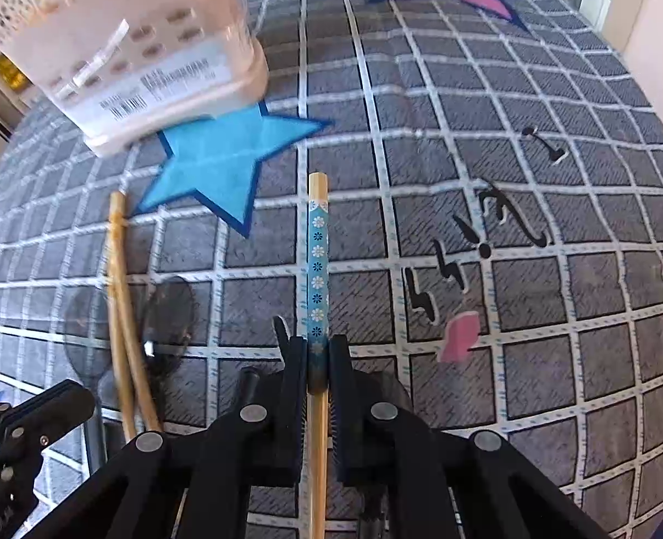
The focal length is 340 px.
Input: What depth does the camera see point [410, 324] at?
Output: Roughly 5.6 inches
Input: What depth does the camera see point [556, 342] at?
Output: Roughly 5.1 inches
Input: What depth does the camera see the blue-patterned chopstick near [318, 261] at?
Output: Roughly 4.9 inches
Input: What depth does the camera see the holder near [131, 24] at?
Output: Roughly 5.0 inches
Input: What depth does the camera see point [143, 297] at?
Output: Roughly 6.5 inches
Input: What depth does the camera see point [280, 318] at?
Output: Roughly 6.0 inches
